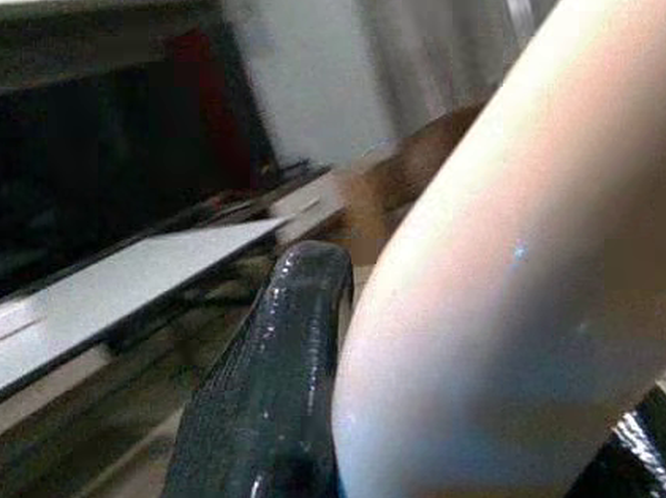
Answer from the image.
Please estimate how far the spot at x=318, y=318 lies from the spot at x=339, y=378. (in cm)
0.8 cm.
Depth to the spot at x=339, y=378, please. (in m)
0.066 m.
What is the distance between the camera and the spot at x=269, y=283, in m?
0.082 m.
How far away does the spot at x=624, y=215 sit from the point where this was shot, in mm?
59 mm.
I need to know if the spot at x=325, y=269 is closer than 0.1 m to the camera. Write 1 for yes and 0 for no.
1
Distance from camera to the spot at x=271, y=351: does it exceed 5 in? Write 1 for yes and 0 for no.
0
